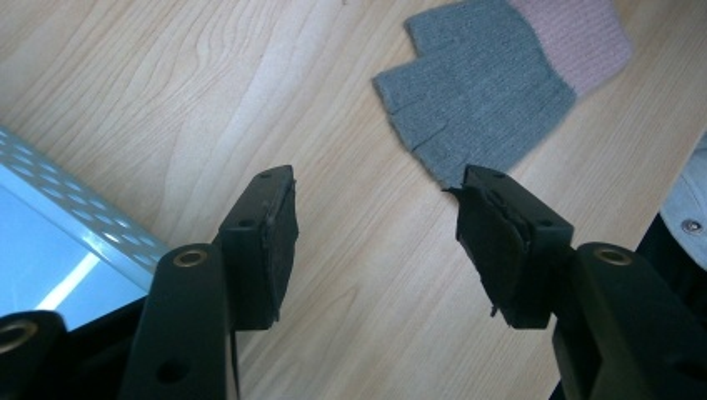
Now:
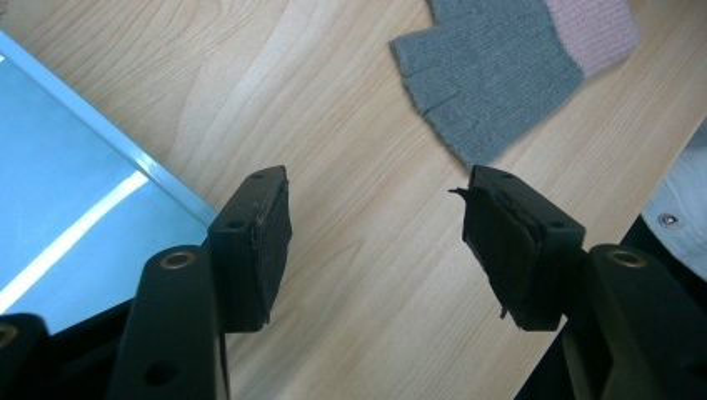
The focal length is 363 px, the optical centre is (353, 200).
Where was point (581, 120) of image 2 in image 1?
[576, 141]
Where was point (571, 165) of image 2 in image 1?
[569, 189]
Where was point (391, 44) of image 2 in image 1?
[373, 81]
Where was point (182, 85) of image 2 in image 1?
[166, 144]
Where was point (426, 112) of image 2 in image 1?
[414, 149]
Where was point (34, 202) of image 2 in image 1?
[27, 276]
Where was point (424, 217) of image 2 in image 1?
[420, 257]
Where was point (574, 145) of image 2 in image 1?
[571, 168]
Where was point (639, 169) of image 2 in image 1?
[642, 186]
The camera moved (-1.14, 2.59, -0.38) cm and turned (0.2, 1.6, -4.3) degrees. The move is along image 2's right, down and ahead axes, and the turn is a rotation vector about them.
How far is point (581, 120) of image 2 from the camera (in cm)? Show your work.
Match in image 1: (576, 141)
Lens distortion: small
Corrected for the turn = (576, 141) rotated by (-0.2, -1.6, 4.3) degrees = (566, 159)
Shift in y = 159 - 120 = 39 px
Pixels from centre = 159 - 200 = -41 px
Depth = (focal length * move down - pixels from centre * move ahead) / shift = (363 * 2.59 - (-41) * (-0.38)) / 39 = (940.17 - 15.58) / 39 = 924.59 / 39 = 23.7 cm
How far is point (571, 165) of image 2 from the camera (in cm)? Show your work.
Match in image 1: (569, 189)
Lens distortion: small
Corrected for the turn = (569, 189) rotated by (-0.2, -1.6, 4.3) degrees = (556, 206)
Shift in y = 206 - 165 = 41 px
Pixels from centre = 206 - 200 = 6 px
Depth = (focal length * move down - pixels from centre * move ahead) / shift = (363 * 2.59 - 6 * (-0.38)) / 41 = (940.17 - (-2.28)) / 41 = 942.45 / 41 = 23.0 cm
